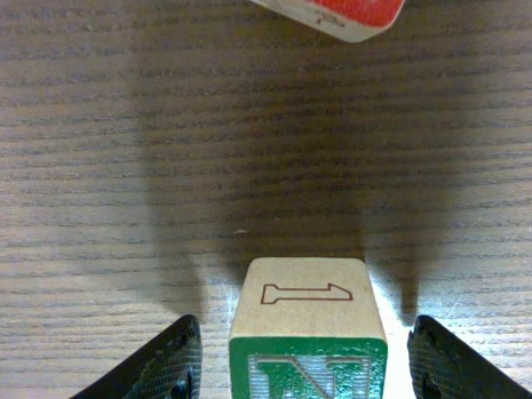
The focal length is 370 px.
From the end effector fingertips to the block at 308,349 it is 1.2 in.
